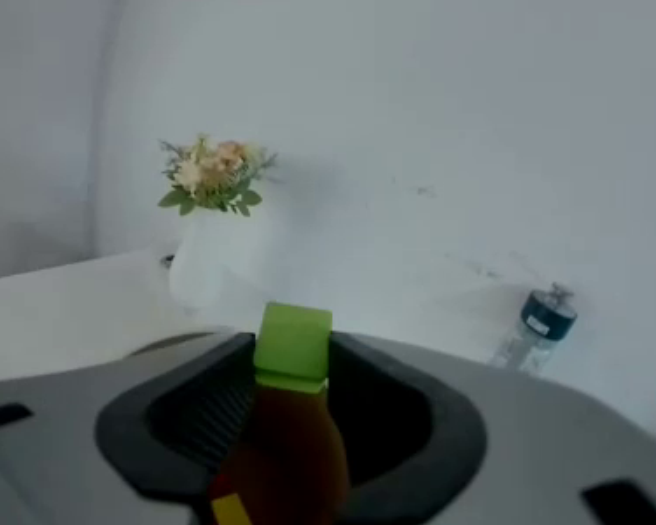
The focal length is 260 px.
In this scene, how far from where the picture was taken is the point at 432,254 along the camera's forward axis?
1.277ft

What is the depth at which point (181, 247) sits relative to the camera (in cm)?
42.6

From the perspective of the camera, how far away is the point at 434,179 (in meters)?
0.358

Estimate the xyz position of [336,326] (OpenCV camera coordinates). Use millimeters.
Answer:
(17, 119, 500)

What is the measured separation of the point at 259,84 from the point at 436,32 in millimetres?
340

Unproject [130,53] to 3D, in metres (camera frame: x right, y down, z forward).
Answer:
(-0.741, -0.764, 0.624)

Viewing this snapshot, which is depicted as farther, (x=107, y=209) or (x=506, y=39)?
(x=107, y=209)

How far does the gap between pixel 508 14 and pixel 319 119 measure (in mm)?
338

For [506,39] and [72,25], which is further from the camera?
[72,25]

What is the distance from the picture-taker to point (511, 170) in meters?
0.309

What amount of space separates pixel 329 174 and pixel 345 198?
0.050m

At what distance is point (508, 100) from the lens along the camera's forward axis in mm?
281

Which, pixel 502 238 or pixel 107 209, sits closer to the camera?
pixel 502 238

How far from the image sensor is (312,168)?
0.438 meters

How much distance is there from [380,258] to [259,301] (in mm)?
271

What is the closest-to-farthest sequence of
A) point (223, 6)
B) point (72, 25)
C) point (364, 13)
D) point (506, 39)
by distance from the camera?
point (506, 39)
point (364, 13)
point (223, 6)
point (72, 25)

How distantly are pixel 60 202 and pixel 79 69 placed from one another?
67.9 cm

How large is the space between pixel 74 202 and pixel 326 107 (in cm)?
143.4

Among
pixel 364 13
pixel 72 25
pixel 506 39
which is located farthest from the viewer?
pixel 72 25

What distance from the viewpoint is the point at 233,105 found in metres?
0.477

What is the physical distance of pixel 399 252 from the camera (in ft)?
1.350

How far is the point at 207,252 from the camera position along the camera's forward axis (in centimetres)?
42.6

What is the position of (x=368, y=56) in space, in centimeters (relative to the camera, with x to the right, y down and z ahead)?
(7.4, -31.8, 33.8)
